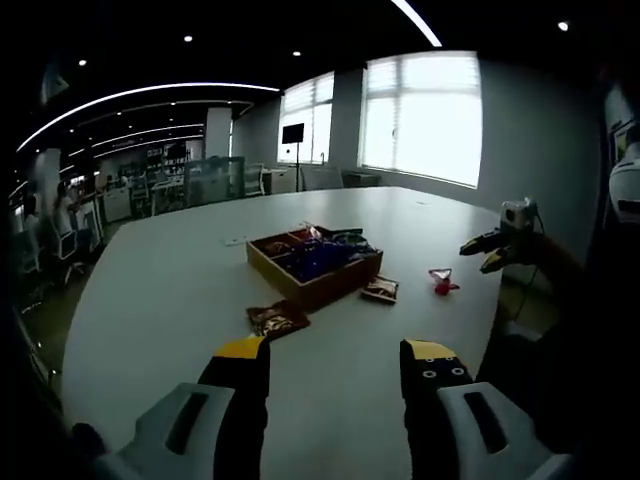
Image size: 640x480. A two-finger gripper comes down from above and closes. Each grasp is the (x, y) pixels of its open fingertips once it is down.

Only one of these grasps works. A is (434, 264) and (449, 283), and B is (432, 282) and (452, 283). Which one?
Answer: B

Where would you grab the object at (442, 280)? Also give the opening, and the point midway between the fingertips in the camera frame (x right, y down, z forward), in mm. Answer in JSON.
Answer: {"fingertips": [[426, 273], [459, 293]], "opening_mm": 90, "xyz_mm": [222, 80, 375]}

